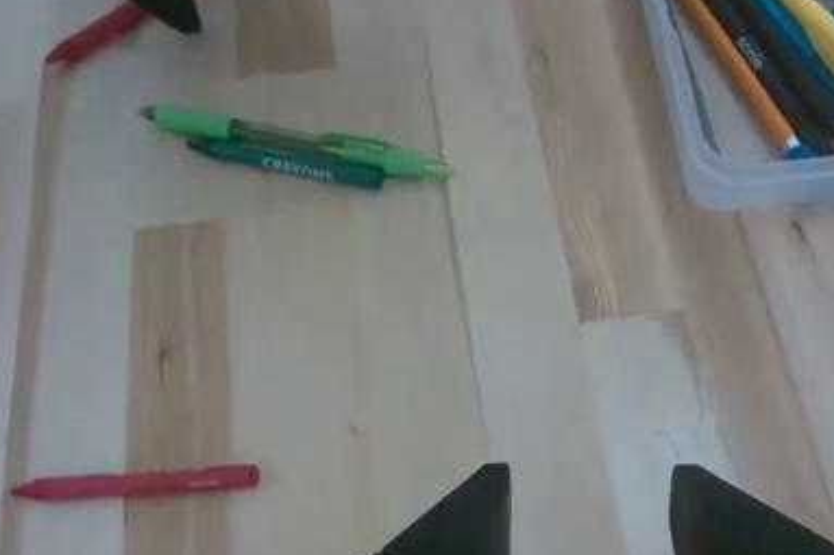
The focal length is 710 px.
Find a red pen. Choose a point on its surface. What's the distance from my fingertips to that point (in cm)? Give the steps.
Where the fingertips would meet: pixel (593, 493), depth ≈ 10.9 cm
Red pen: pixel (240, 475), depth ≈ 25.7 cm
Ahead = object depth - fingertip depth = 25.7 - 10.9 = 14.8 cm
Right of the fingertips ≈ -11.4 cm
Down from the fingertips ≈ 1.9 cm
Total distance = √(ahead² + right² + down²) = √(14.8² + (-11.4)² + 1.9²) = 18.8 cm
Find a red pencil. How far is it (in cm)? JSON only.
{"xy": [103, 29], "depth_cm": 32.9}
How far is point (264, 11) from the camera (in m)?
0.339
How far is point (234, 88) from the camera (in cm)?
32.3
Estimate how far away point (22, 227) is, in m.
0.294
